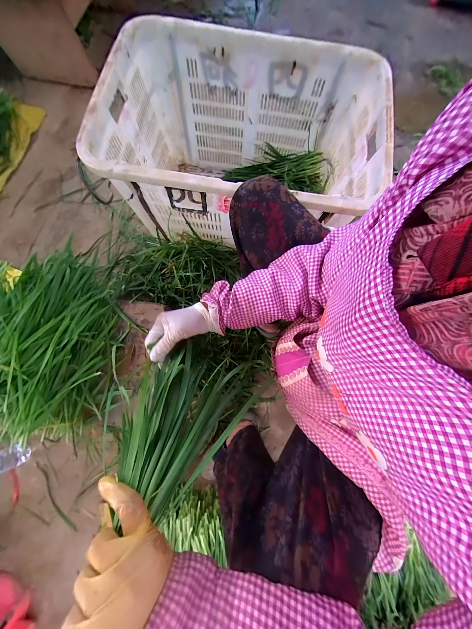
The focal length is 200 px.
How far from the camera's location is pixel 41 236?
783 mm

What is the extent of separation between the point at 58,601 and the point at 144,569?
2.521 ft

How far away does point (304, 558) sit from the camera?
223mm

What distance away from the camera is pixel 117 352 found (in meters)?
0.481

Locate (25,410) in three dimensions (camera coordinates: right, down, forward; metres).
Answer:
(-0.393, 0.179, 0.372)

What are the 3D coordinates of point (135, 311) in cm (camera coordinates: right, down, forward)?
(-25.4, -0.7, 50.3)

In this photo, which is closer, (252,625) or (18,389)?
(252,625)

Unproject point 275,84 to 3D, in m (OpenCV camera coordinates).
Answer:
(0.118, -0.695, 0.602)

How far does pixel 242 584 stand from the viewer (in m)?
0.199

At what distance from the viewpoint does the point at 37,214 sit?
0.792m

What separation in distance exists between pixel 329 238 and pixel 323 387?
0.245 m

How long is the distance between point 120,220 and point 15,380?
2.024 ft

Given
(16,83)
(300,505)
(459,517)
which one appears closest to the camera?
(459,517)

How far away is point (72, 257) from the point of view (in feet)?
1.608

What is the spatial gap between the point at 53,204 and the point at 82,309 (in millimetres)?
654

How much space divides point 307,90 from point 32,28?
96.2 cm

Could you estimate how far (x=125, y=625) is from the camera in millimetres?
159

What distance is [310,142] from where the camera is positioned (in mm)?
717

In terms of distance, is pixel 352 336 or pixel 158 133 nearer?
pixel 352 336

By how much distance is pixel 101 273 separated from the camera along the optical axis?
727 millimetres

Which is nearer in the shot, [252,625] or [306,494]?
[252,625]

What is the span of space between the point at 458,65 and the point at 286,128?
1093mm

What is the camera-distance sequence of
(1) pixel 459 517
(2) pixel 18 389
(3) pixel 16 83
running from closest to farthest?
(1) pixel 459 517 → (2) pixel 18 389 → (3) pixel 16 83
